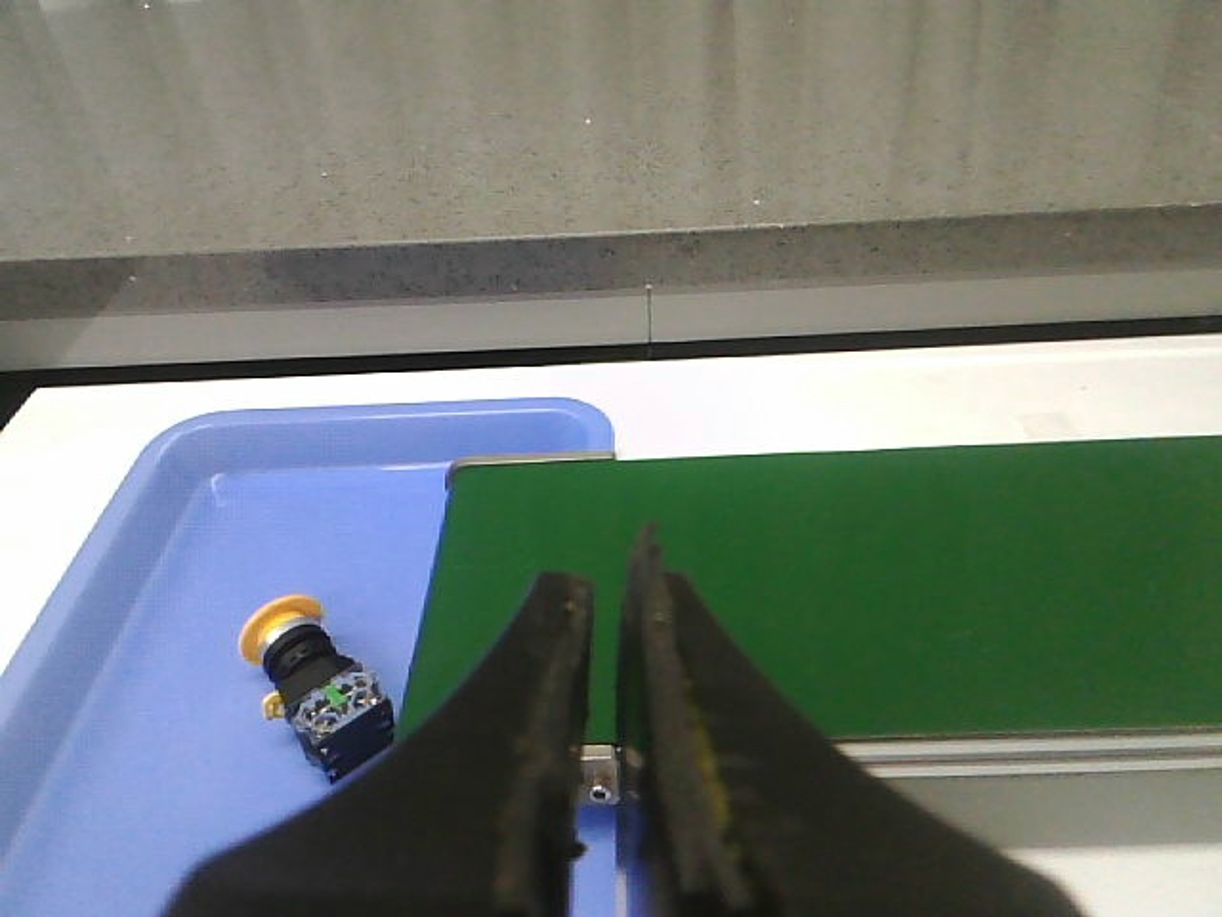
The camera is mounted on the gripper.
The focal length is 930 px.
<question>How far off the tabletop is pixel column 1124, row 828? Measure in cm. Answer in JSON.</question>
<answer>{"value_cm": 0.0}</answer>
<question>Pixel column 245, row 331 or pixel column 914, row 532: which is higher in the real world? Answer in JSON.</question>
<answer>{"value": "pixel column 914, row 532"}</answer>
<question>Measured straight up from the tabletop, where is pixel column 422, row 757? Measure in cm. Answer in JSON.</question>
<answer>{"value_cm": 28.8}</answer>
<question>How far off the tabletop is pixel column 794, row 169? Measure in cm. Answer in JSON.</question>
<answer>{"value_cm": 9.1}</answer>
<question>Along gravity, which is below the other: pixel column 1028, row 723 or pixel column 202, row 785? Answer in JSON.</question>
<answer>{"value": "pixel column 202, row 785"}</answer>
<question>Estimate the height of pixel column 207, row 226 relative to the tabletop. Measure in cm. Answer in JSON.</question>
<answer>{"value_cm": 9.5}</answer>
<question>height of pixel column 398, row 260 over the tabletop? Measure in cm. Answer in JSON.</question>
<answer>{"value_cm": 8.2}</answer>
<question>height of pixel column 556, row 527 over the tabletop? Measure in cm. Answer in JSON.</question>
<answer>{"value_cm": 6.6}</answer>
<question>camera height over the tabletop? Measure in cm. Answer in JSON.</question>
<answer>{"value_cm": 35.3}</answer>
